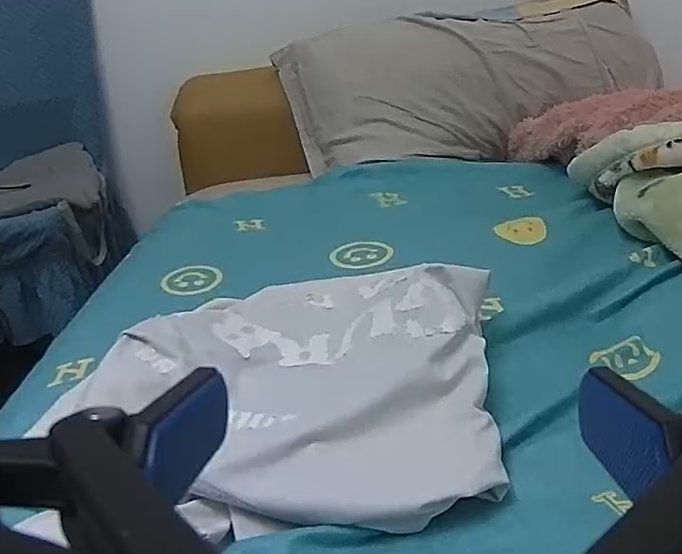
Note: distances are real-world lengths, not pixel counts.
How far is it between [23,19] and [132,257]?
0.760 metres

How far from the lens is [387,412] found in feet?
1.442

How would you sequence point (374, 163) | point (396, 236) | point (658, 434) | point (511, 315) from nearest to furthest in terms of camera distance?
point (658, 434), point (511, 315), point (396, 236), point (374, 163)

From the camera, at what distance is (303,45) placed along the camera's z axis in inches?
47.72

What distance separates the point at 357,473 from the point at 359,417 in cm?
4.4

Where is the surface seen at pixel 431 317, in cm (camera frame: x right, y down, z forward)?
(6.4, 2.9, 49.7)

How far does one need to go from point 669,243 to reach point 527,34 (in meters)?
0.616

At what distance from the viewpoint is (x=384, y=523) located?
1.228 feet

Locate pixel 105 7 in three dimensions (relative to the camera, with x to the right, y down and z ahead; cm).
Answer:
(-51.2, -55.9, 135.1)

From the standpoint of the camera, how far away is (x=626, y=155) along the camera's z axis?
31.33 inches

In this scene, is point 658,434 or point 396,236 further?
point 396,236

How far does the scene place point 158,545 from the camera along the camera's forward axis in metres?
0.066

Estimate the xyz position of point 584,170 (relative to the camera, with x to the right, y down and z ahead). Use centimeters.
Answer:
(31.6, -13.6, 86.2)

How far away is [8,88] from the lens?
1366 millimetres

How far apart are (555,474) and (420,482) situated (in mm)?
99

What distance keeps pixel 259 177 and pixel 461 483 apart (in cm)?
94.8

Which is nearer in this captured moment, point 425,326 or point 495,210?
point 425,326

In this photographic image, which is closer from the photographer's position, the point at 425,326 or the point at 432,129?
the point at 425,326

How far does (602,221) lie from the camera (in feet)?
2.756

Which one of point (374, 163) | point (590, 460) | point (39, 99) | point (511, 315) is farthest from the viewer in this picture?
point (39, 99)

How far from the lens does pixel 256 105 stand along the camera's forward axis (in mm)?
1246

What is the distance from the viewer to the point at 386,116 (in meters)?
1.131

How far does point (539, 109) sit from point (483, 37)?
164 mm
